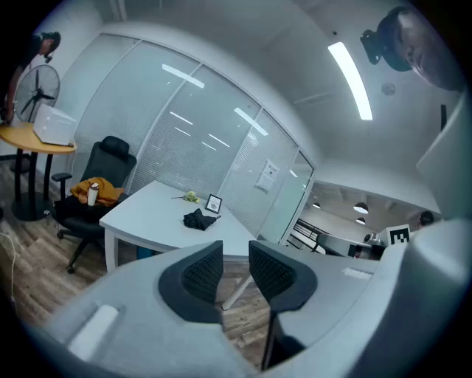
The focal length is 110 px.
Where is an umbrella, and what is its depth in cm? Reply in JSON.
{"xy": [200, 219], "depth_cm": 67.0}
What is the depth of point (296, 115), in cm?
188.4
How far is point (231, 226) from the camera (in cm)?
99.1
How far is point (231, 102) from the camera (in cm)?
132.7
